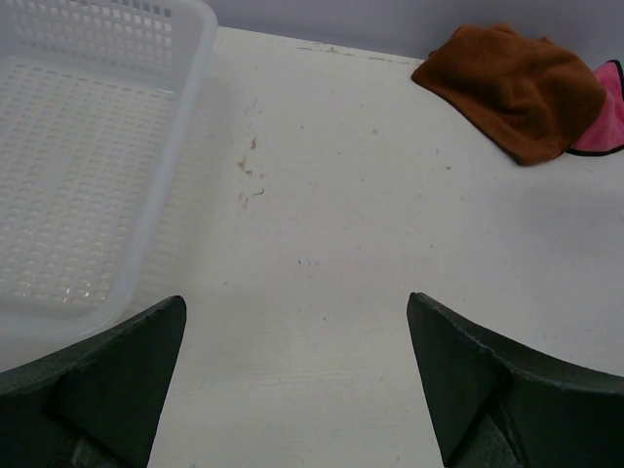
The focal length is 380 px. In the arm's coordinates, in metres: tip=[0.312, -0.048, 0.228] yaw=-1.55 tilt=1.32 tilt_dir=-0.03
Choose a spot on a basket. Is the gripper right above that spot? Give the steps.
Basket: pixel (102, 75)
Spot straight below the gripper: (256, 373)
Offset right in the picture ≈ -0.199 m
Offset up in the picture ≈ 0.316 m
Picture right, in the arm's axes = (cos(yaw), sin(yaw)) = (cos(-1.55), sin(-1.55)) = (0.021, -1.000)
Picture up, in the arm's axes = (-sin(yaw), cos(yaw)) = (1.000, 0.021)
Move = offset right × picture right + offset up × picture up = -0.199 × (0.021, -1.000) + 0.316 × (1.000, 0.021) = (0.312, 0.206) m
Goal = tip + move = (0.312, -0.048) + (0.312, 0.206) = (0.624, 0.158) m
Distance to move = √(0.312² + 0.206²) = 0.374 m
Lined up (within 0.02 m)? 0.374 ≥ 0.02, so no
